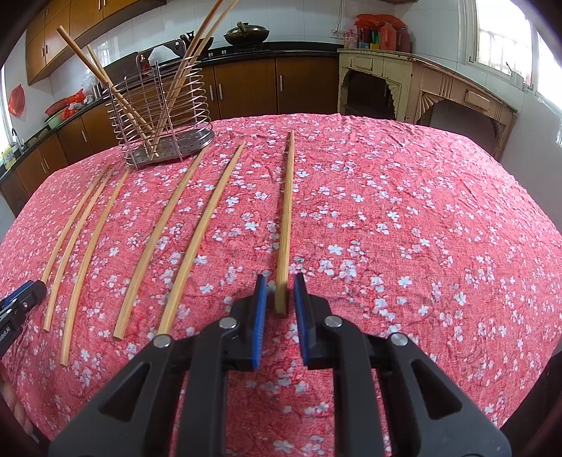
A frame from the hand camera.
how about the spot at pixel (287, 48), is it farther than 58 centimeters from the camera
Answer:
yes
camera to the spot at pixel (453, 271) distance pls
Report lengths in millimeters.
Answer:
about 128 millimeters
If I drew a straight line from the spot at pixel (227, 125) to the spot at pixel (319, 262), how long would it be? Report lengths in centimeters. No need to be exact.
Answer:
about 30 centimeters
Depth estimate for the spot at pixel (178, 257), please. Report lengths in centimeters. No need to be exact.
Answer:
about 15 centimeters
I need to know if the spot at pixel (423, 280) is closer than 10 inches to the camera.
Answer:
yes
